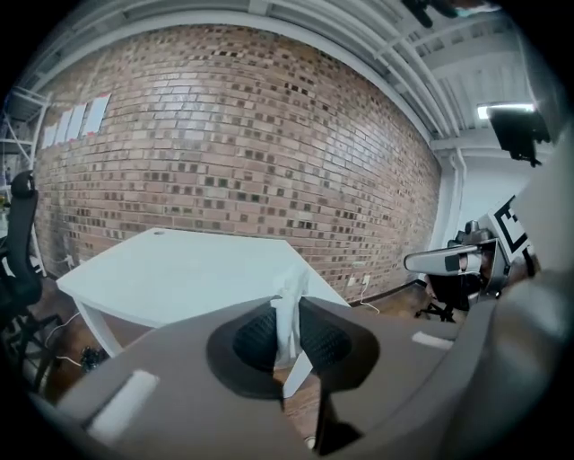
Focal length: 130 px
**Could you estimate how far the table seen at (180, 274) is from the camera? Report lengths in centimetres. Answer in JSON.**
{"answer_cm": 31.7}

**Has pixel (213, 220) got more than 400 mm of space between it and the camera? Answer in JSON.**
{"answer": true}

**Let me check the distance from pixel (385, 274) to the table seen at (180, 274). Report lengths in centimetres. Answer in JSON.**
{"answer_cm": 191.7}

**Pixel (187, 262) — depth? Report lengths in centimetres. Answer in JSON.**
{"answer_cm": 38.2}

